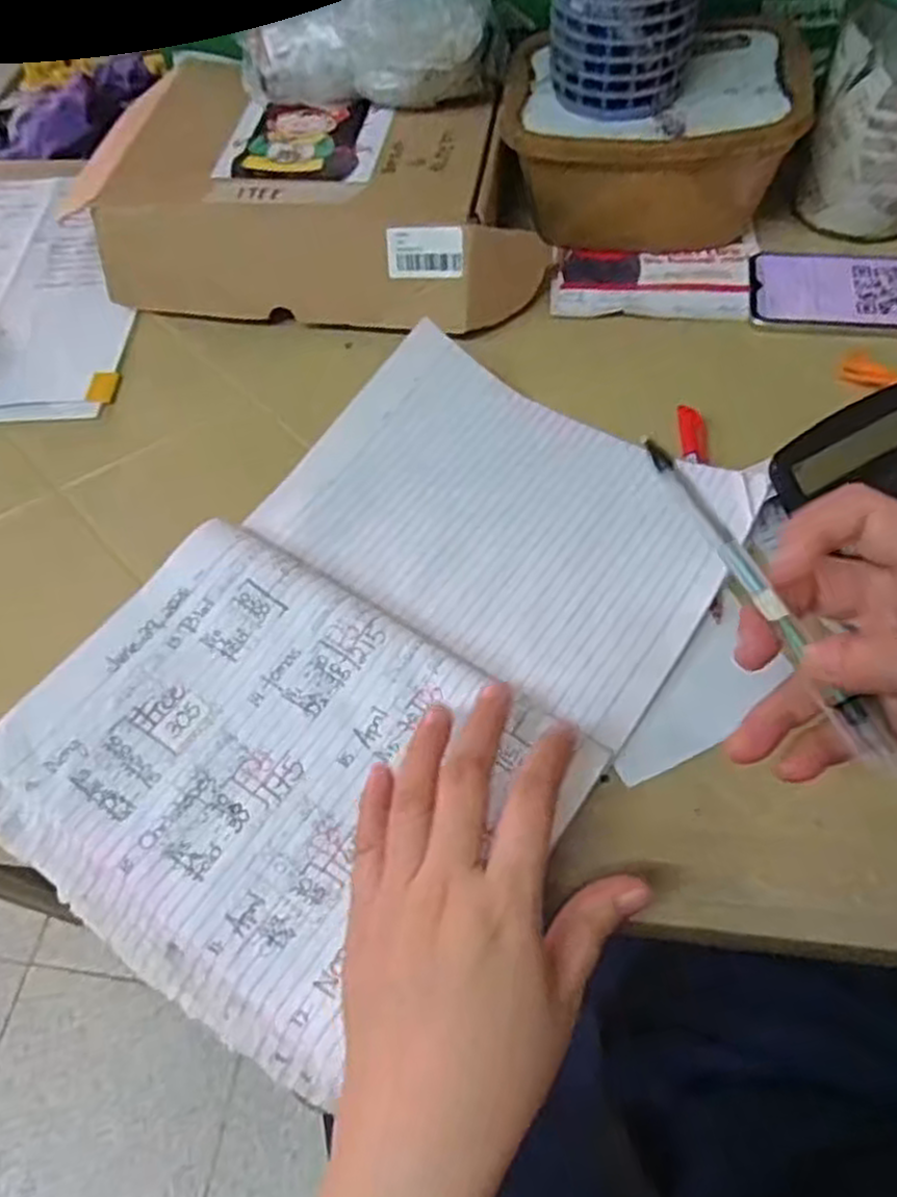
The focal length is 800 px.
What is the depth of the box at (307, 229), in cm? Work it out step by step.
Opposite edges: (65, 209), (551, 253)
Actual span ≈ 35.0 cm
Span in pixels = √((551 - 65)² + (253 - 209)²) = 488 px
Depth = focal length · actual span / span in pixels = 800 · 35.0 / 488 = 57.4 cm
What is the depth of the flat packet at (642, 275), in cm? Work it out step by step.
Opposite edges: (552, 278), (750, 278)
Actual span ≈ 14.0 cm
Span in pixels = 750 - 552 = 198 px
Depth = focal length · actual span / span in pixels = 800 · 14.0 / 198 = 56.6 cm
